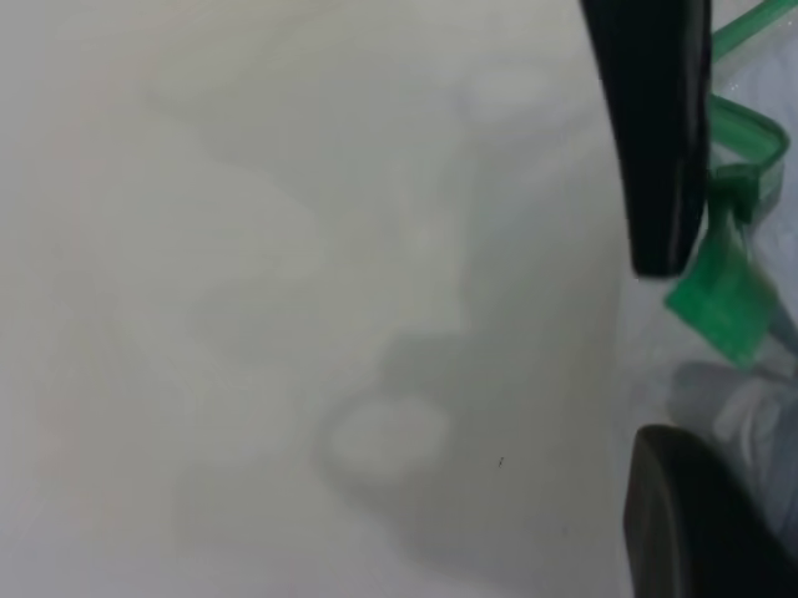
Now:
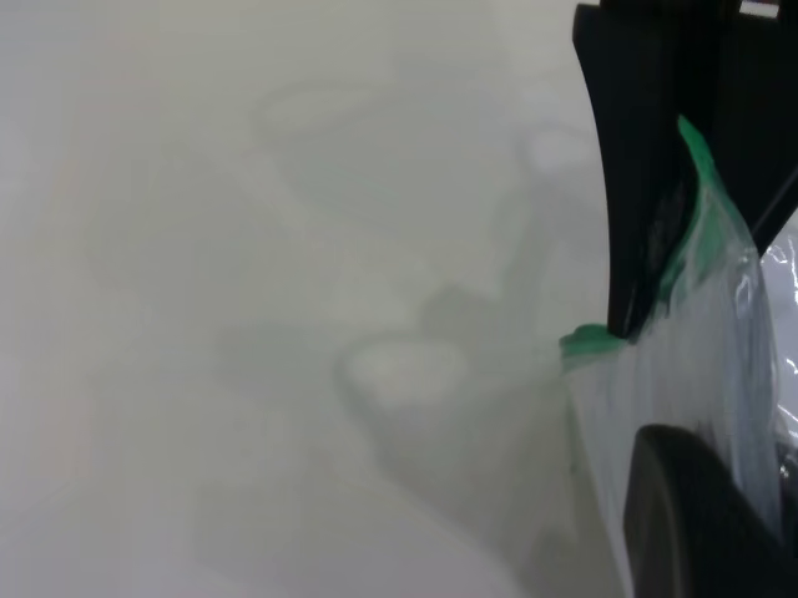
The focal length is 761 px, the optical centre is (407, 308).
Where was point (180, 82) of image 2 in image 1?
[25, 93]
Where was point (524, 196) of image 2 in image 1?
[414, 163]
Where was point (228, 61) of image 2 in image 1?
[75, 60]
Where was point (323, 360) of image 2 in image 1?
[220, 386]
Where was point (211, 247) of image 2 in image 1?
[81, 277]
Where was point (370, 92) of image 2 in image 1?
[235, 71]
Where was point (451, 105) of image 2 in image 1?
[325, 71]
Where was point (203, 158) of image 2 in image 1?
[61, 176]
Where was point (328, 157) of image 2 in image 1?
[198, 152]
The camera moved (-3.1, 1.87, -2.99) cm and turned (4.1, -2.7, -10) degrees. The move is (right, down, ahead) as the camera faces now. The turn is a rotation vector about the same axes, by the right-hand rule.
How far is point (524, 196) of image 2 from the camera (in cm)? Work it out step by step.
Same point in image 1: (414, 163)
Lens distortion: small
With the camera's turn undone = (414, 163) rotated by (-4.1, 2.7, 10) degrees = (470, 225)
Shift in x = 470 - 524 = -54 px
Pixels from centre = 470 - 407 = 63 px
Depth = (focal length * move right - pixels from centre * move ahead) / shift = (761 * (-3.1) - 63 * (-2.99)) / (-54) = (-2359.1 - (-188.37)) / (-54) = -2170.73 / (-54) = 40.2 cm
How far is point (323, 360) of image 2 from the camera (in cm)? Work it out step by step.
Same point in image 1: (220, 386)
Lens distortion: small
With the camera's turn undone = (220, 386) rotated by (-4.1, 2.7, 10) degrees = (241, 409)
Shift in x = 241 - 323 = -82 px
Pixels from centre = 241 - 407 = -166 px
Depth = (focal length * move right - pixels from centre * move ahead) / shift = (761 * (-3.1) - (-166) * (-2.99)) / (-82) = (-2359.1 - 496.34) / (-82) = -2855.44 / (-82) = 34.8 cm
